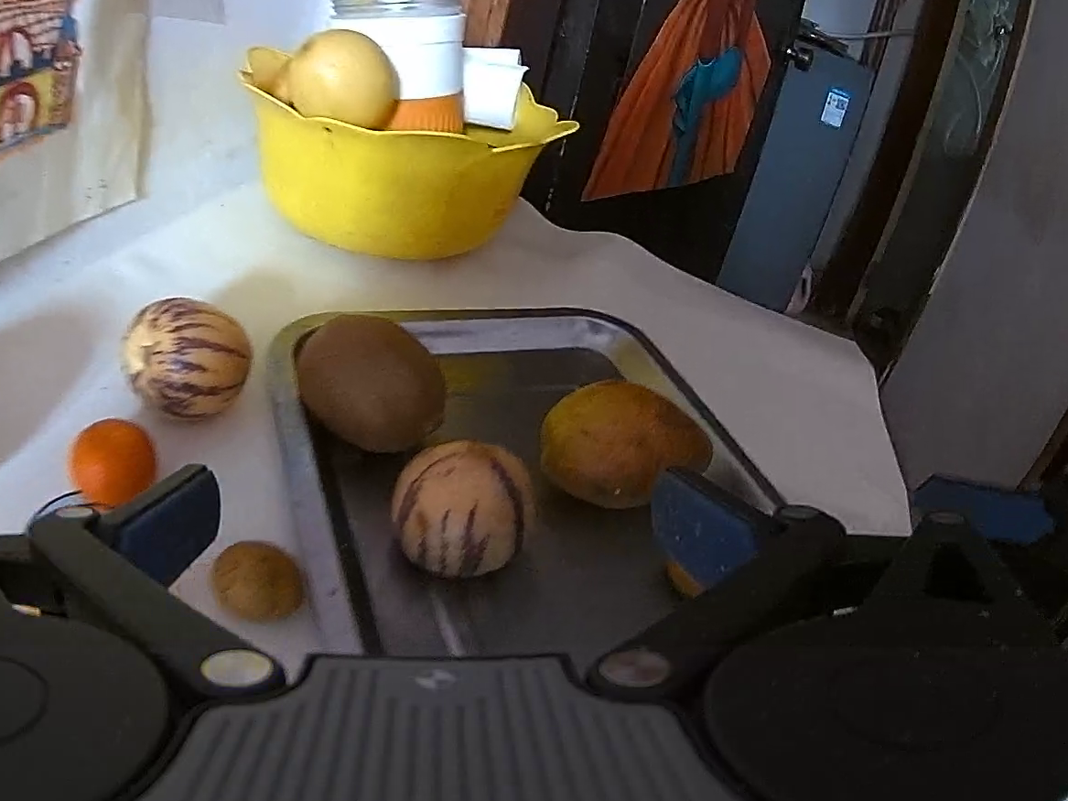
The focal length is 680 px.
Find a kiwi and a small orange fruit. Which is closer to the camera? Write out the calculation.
Kiwi: at (365, 376), depth ≈ 26.0 cm
Small orange fruit: at (111, 459), depth ≈ 21.2 cm
Compare the depths: 21.2 < 26.0
Answer: small orange fruit
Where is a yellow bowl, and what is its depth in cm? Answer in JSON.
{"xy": [395, 195], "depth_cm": 36.7}
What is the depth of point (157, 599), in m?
0.07
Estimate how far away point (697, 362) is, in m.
0.39
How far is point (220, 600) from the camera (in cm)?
19.7
